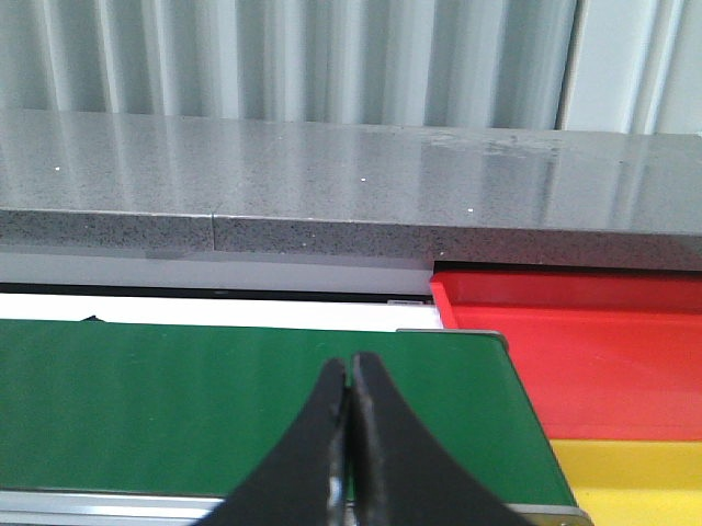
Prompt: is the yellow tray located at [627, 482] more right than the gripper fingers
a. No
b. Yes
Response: b

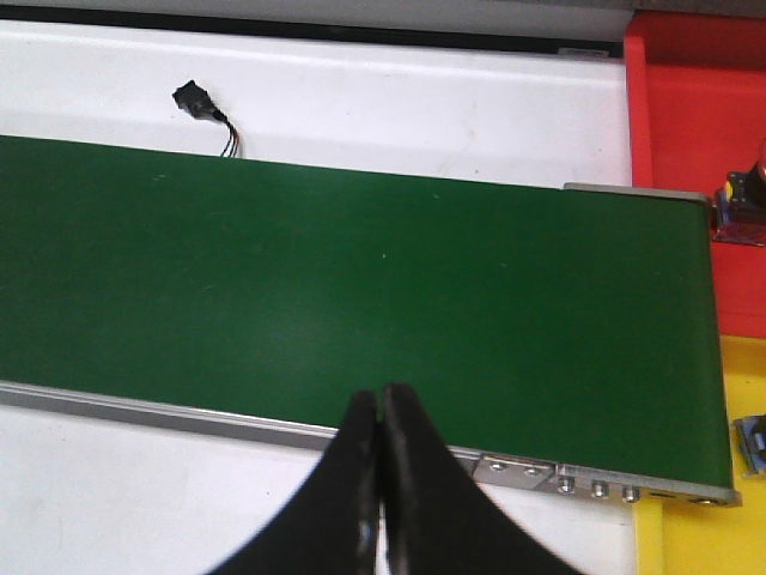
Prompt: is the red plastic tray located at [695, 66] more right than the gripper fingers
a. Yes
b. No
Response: a

